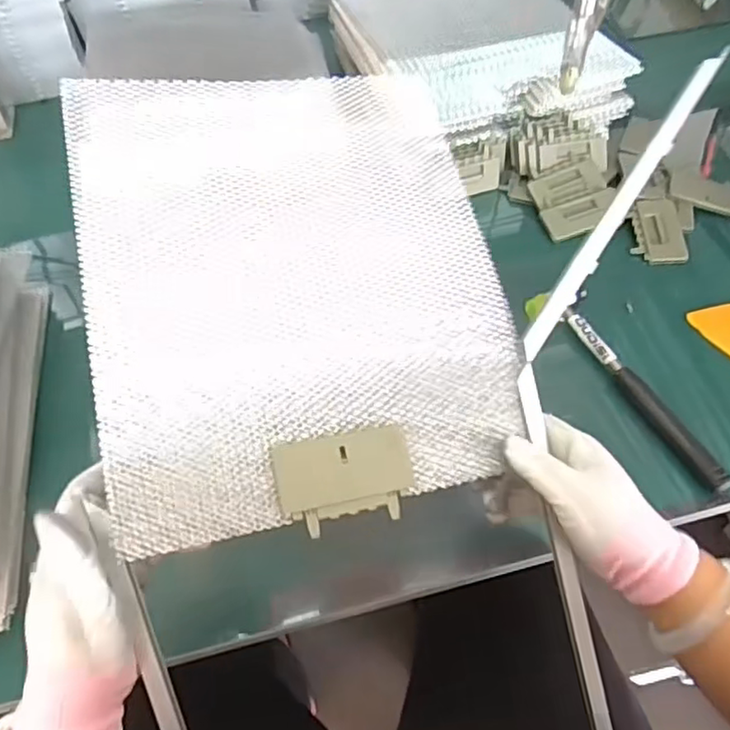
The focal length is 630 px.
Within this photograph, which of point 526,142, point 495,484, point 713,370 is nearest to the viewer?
point 495,484

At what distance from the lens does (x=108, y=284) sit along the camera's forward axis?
1.289ft

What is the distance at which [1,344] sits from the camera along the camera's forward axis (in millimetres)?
569

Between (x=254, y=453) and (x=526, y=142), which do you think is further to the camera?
(x=526, y=142)

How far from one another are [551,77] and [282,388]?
58.3 centimetres

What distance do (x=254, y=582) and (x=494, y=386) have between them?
0.433m

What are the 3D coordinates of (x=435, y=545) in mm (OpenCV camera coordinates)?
(78, 200, 700)

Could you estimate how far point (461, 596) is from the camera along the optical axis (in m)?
0.677

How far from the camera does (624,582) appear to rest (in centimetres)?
40.1

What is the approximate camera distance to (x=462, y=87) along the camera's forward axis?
739 mm

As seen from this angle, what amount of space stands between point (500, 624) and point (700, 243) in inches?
21.59

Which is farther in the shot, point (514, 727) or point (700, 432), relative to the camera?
point (700, 432)

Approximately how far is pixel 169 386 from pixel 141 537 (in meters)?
0.089

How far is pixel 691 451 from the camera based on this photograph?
0.537m

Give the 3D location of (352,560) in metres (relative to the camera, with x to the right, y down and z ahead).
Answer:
(-0.015, 0.227, 0.728)

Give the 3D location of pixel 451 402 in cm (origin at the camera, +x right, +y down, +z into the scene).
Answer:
(5.7, 2.5, 41.8)

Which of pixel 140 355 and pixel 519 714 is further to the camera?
pixel 519 714

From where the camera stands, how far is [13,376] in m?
0.574

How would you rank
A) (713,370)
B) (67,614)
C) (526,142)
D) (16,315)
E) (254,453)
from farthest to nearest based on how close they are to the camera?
(713,370), (526,142), (16,315), (254,453), (67,614)

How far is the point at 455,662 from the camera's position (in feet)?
2.167

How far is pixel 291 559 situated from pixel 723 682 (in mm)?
459

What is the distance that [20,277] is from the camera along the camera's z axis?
2.030 ft

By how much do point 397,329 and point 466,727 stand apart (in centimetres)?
44.7
